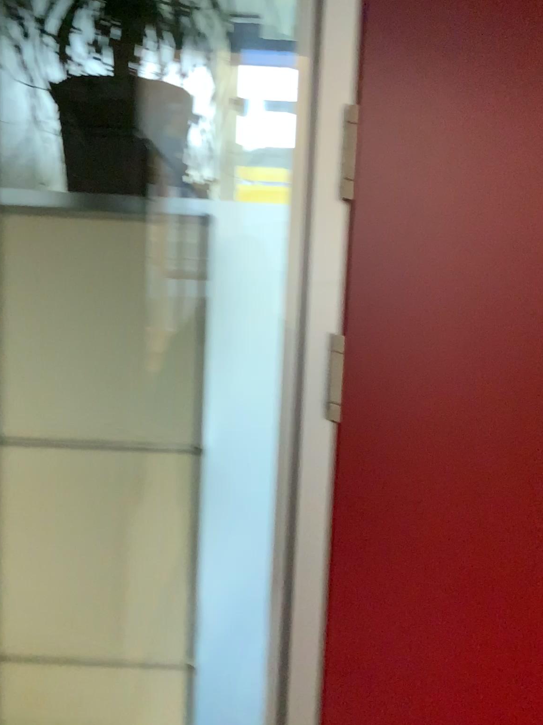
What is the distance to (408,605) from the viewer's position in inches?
42.3

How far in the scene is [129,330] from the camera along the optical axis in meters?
1.15

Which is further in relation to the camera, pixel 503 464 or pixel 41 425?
pixel 41 425

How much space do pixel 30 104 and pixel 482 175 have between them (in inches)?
30.1

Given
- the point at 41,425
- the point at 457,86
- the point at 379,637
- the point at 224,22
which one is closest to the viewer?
the point at 457,86

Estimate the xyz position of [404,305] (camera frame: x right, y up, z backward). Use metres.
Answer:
(0.18, 0.08, -1.03)

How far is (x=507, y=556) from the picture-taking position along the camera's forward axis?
1068 mm

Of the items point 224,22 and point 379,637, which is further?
point 224,22

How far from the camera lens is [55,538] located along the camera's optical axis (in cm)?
119

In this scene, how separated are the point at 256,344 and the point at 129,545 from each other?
0.38m

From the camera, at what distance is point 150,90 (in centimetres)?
125

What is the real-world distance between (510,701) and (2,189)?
1071 mm

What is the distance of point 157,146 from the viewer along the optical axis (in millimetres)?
1262

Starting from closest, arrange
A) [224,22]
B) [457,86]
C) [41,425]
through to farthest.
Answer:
[457,86], [41,425], [224,22]

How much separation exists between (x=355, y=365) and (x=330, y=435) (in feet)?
0.34

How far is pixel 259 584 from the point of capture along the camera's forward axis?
1.16m

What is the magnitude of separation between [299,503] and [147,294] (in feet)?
1.26

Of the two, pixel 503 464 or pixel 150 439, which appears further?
pixel 150 439

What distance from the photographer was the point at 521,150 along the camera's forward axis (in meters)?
1.00

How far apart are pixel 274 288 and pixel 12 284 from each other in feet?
1.28

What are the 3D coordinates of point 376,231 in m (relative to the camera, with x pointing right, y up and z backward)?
(0.14, 0.18, -1.02)

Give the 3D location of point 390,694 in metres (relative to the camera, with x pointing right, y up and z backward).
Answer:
(0.17, -0.48, -1.09)

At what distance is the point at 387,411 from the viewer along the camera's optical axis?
1.04 metres
